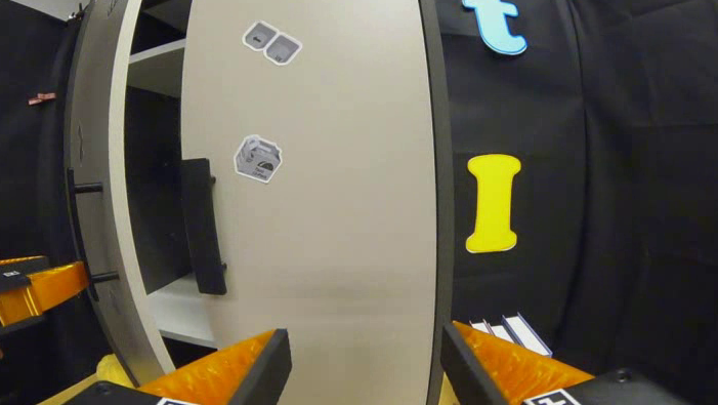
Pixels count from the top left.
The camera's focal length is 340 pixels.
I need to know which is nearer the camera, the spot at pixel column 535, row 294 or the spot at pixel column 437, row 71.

The spot at pixel column 437, row 71

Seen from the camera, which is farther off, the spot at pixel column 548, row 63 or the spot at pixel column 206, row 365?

The spot at pixel column 548, row 63

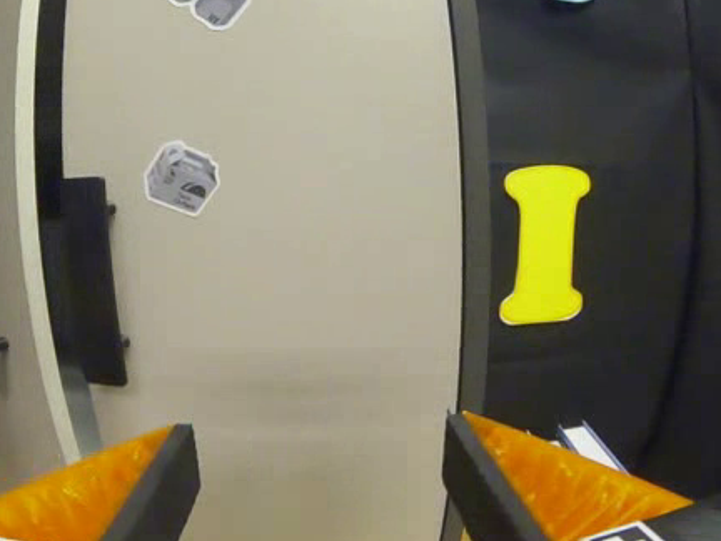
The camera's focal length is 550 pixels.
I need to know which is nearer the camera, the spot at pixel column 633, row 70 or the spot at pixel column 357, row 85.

The spot at pixel column 357, row 85

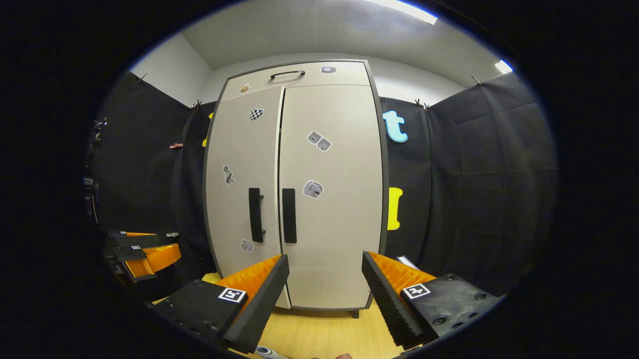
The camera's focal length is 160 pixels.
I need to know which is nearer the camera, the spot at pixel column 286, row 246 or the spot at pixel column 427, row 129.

The spot at pixel column 286, row 246

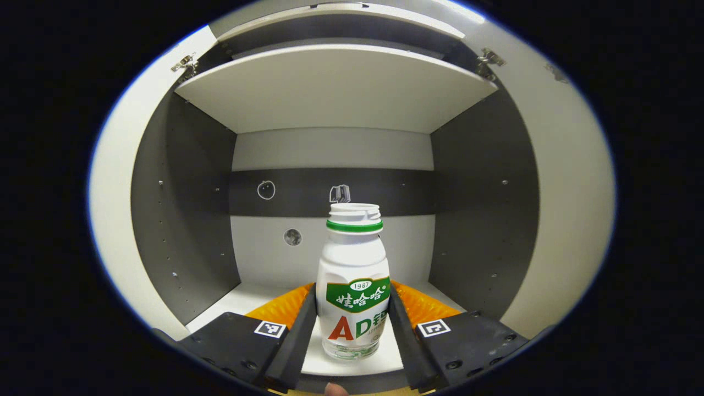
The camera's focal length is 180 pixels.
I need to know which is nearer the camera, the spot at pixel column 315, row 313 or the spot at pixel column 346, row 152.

The spot at pixel column 315, row 313

